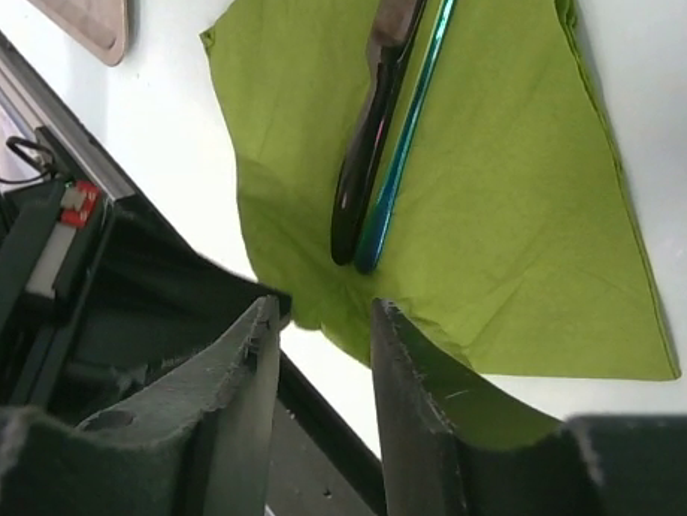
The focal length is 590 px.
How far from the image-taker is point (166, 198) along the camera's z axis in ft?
1.415

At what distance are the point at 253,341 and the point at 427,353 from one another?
0.032 metres

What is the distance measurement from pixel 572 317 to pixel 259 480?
0.473 ft

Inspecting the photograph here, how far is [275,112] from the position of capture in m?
0.293

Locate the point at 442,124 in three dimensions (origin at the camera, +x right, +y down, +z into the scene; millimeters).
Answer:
(38, -51, 221)

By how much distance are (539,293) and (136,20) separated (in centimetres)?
31.0

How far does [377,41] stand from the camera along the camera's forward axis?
229 millimetres

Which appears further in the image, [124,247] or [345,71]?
[345,71]

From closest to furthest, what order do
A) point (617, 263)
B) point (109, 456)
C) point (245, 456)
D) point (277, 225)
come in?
1. point (109, 456)
2. point (245, 456)
3. point (617, 263)
4. point (277, 225)

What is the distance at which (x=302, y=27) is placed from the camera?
0.258 meters

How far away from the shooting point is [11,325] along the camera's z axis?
0.160m

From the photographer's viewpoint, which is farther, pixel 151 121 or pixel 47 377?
pixel 151 121

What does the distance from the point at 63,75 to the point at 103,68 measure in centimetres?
10.0

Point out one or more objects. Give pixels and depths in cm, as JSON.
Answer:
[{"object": "slim dark utensils", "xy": [392, 69], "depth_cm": 22.8}]

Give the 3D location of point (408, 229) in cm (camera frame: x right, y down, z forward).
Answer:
(2.8, -1.2, 25.2)

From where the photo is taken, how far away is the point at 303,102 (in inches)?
10.80

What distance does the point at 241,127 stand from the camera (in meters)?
0.321

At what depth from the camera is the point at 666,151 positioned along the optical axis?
16.9cm
